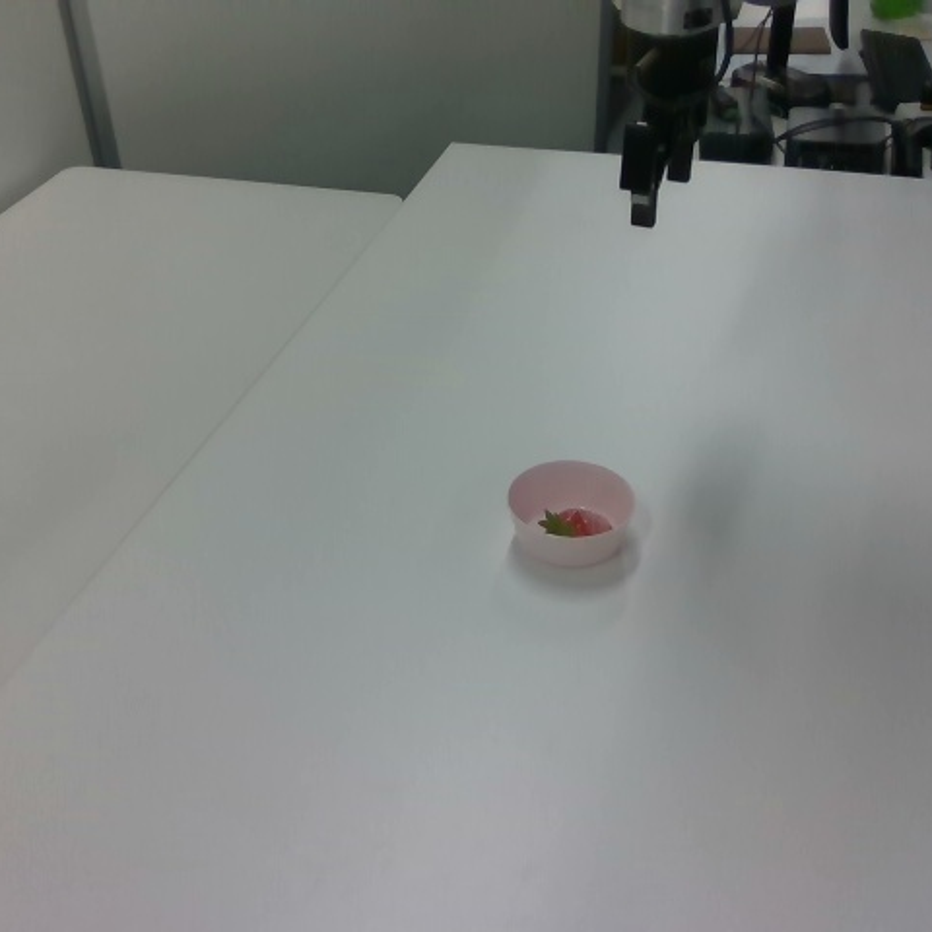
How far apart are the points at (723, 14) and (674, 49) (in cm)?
4.6
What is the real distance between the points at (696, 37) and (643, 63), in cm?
5.0
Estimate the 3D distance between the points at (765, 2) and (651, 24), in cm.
12.6
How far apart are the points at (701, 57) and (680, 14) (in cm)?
4.8
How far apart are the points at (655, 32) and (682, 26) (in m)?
0.02
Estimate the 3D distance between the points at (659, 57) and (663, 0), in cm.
5.4
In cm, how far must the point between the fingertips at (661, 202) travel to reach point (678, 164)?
4.8
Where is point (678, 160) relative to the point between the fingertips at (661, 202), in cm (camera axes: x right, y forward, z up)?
2.0, 1.3, 4.3
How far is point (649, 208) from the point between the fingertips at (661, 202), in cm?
5.5
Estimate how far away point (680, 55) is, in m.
0.97
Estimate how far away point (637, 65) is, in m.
0.99
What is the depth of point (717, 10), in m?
0.95
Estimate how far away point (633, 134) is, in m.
1.00
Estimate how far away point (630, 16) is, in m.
0.97
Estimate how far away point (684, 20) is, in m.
0.95
